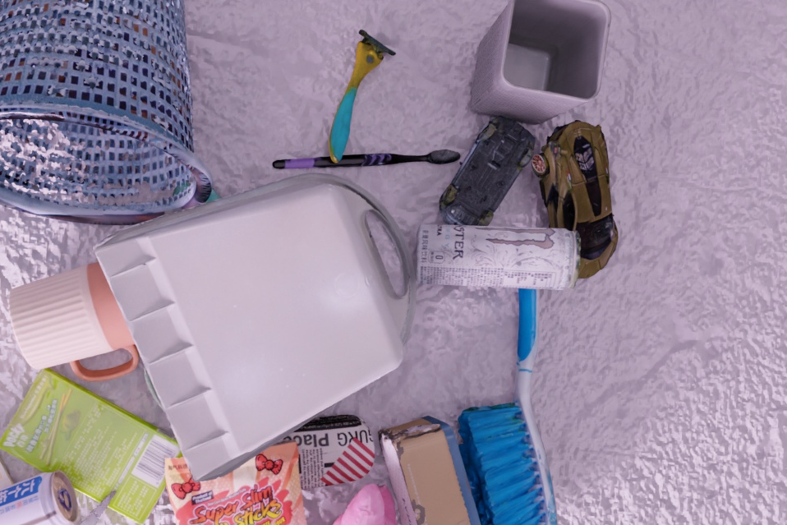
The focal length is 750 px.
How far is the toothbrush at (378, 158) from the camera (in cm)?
74.6
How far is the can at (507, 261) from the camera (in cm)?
71.4
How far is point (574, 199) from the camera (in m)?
0.71
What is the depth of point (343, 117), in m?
0.72
